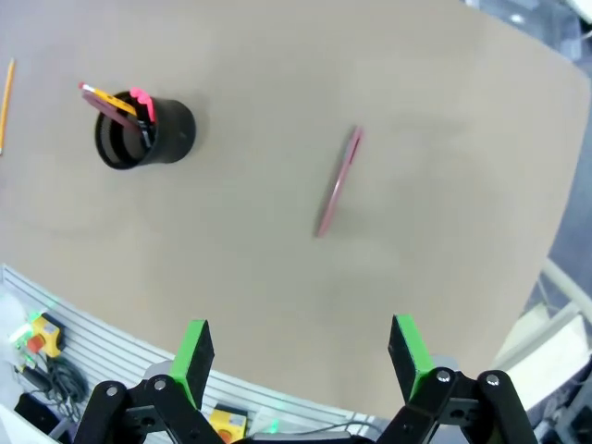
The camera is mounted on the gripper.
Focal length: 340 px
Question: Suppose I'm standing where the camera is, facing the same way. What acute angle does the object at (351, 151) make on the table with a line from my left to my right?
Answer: approximately 71°

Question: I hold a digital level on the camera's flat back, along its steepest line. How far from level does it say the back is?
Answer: approximately 14°

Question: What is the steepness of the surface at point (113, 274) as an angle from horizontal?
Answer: approximately 0°

